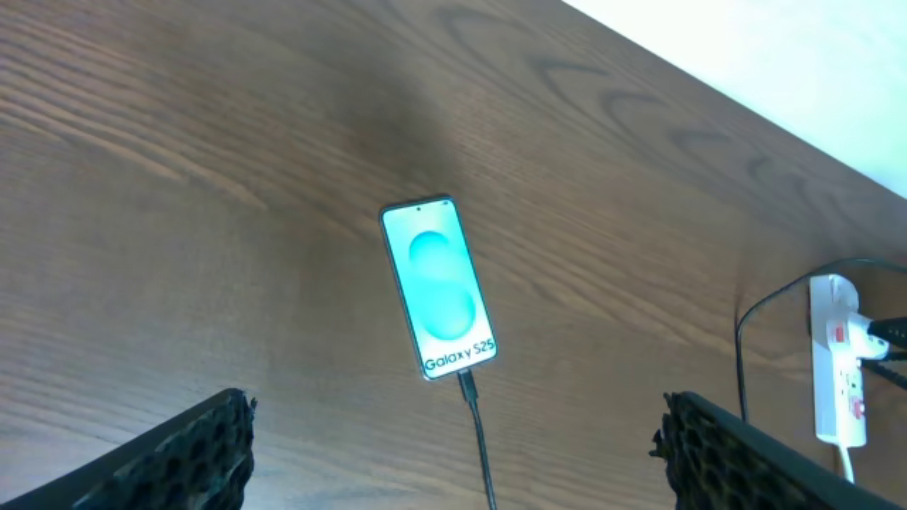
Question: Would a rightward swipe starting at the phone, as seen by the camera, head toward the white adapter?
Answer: yes

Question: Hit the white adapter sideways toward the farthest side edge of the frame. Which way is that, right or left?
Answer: left

